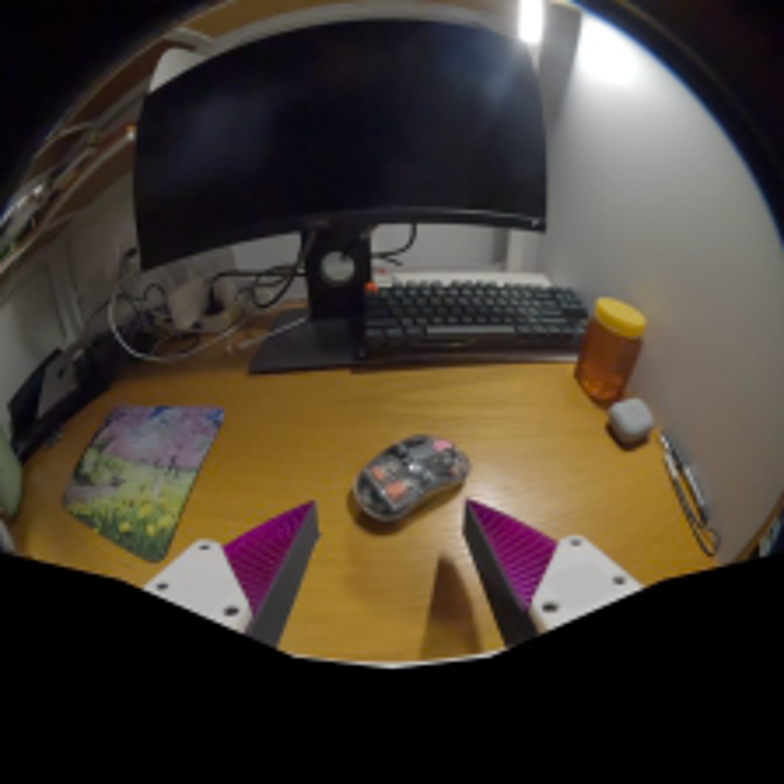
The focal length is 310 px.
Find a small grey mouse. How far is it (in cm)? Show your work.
Position in the image: (411, 470)
Edge pixels: (359, 503), (453, 448)
Size in pixels = sqrt((453 - 359)^2 + (503 - 448)^2) = 109 px
Actual size ≈ 8.9 cm
Depth = focal length * actual size / size in pixels = 310 * 8.9 / 109 = 25.3 cm
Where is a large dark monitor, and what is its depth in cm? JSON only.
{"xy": [330, 134], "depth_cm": 24.1}
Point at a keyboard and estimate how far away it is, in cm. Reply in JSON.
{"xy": [435, 323], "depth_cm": 37.7}
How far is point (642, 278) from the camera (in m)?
0.276
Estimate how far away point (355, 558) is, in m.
0.205
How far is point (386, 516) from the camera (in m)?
0.217
